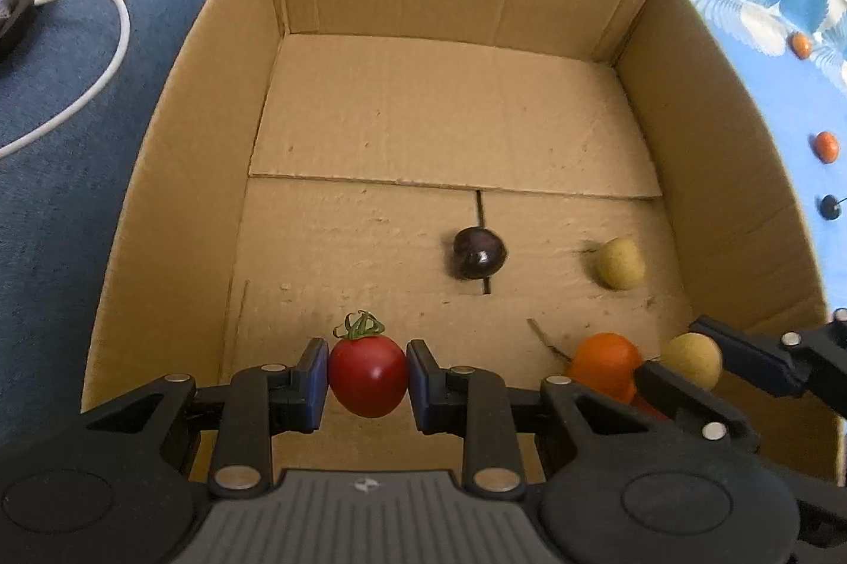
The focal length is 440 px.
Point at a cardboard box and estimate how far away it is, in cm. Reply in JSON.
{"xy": [363, 73], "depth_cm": 28.5}
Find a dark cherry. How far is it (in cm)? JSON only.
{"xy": [478, 257], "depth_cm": 21.6}
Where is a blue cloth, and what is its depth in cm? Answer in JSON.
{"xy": [8, 249], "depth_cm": 12.4}
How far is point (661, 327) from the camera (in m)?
0.21
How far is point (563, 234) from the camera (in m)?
0.24
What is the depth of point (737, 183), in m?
0.18
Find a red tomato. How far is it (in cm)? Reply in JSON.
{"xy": [367, 364], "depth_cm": 12.9}
